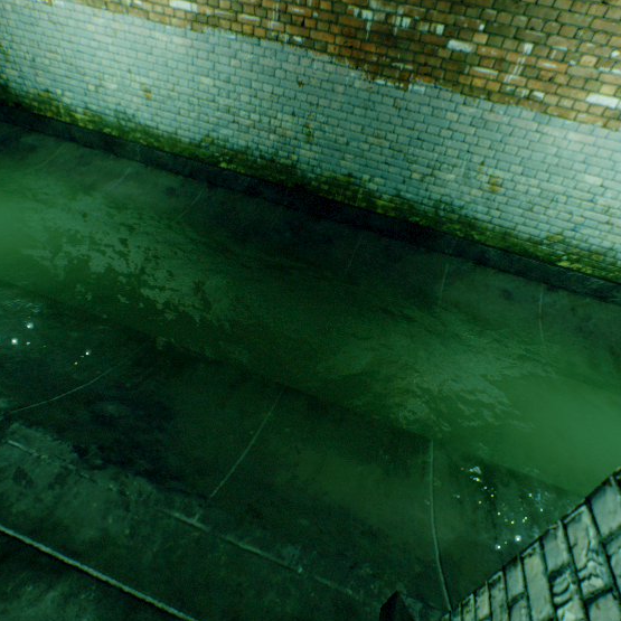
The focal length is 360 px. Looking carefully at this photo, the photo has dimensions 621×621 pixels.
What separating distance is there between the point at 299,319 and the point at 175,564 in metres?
2.66

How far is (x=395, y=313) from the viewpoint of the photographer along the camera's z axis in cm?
422

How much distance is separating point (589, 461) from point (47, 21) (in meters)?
8.47

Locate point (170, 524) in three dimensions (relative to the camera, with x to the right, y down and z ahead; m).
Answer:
(-0.66, 1.02, 1.68)

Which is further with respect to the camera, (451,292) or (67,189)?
(67,189)

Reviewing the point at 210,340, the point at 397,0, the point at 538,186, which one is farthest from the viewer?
the point at 538,186

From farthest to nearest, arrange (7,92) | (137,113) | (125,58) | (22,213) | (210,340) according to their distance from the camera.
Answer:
1. (7,92)
2. (137,113)
3. (125,58)
4. (22,213)
5. (210,340)

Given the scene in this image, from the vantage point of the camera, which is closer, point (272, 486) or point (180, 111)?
point (272, 486)

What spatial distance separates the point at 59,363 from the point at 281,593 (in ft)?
7.42

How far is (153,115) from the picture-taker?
5480 millimetres

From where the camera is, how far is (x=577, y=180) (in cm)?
422

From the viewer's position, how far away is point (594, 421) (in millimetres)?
3457

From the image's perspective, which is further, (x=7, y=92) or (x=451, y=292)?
(x=7, y=92)

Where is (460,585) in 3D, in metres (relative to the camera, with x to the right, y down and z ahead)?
(0.76, 1.40, 1.76)

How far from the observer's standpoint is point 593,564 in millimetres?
664

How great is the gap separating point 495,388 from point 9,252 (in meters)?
5.43

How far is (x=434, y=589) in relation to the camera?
1684mm

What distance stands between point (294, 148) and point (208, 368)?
11.5 feet

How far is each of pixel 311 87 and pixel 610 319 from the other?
4.81 metres

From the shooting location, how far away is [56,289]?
3.68 meters

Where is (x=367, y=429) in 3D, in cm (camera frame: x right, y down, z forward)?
(45, 93, 275)

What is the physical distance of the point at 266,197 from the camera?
5.46m

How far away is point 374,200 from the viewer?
5088mm
